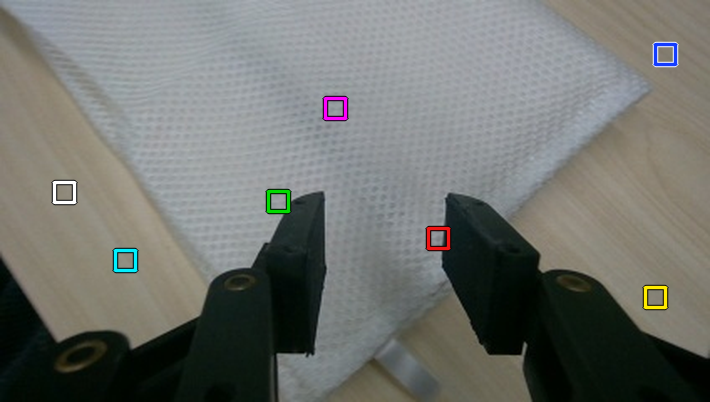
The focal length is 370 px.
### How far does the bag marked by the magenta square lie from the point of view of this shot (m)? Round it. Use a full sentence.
Seen from the camera, the bag marked by the magenta square lies at a depth of 0.17 meters.

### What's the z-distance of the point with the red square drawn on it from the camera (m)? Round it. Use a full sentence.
The depth of the point with the red square drawn on it is 0.15 meters.

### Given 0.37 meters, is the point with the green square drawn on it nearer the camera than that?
yes

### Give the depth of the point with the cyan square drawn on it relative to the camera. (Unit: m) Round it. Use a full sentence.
Looking through the camera, the point with the cyan square drawn on it is about 0.16 meters away.

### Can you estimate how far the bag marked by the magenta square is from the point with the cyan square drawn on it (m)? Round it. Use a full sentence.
The point with the cyan square drawn on it and the bag marked by the magenta square sit about 0.12 meters from each other.

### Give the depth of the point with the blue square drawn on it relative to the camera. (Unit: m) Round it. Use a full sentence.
The distance between the camera and the point with the blue square drawn on it comes out to 0.17 meters.

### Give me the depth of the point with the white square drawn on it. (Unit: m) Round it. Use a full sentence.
The range from the camera to the point with the white square drawn on it is 0.17 meters.

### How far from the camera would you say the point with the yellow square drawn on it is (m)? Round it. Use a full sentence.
The estimated depth of the point with the yellow square drawn on it from the camera is 0.15 meters.

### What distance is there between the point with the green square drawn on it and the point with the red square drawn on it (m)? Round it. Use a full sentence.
Measured in 3D, the distance from the point with the green square drawn on it to the point with the red square drawn on it is 0.07 meters.

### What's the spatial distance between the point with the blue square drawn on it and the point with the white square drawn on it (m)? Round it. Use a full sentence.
A straight line from the point with the blue square drawn on it to the point with the white square drawn on it would be 0.29 meters long.

